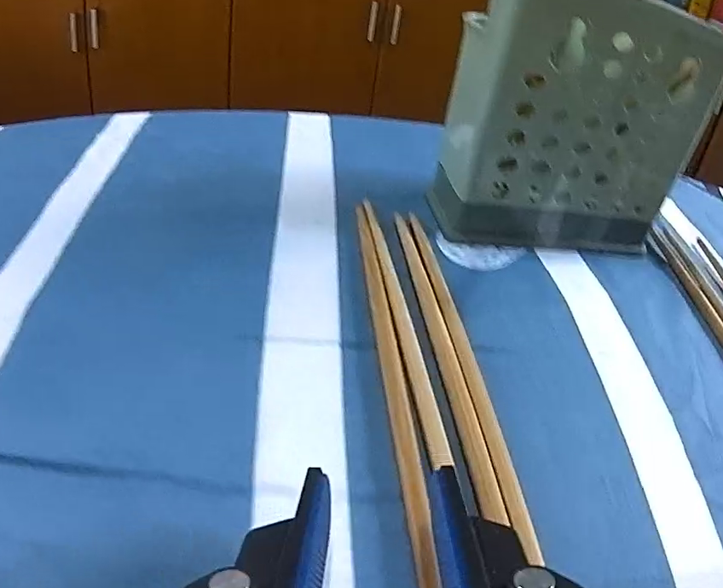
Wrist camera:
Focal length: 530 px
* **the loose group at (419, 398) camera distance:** 174 mm.
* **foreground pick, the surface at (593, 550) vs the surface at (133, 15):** The surface at (593, 550).
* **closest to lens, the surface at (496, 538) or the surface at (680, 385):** The surface at (496, 538).
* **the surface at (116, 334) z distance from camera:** 183 mm.
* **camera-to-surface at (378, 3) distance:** 1177 mm.
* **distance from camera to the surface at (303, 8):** 1162 mm.
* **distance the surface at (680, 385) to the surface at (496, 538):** 162 mm.
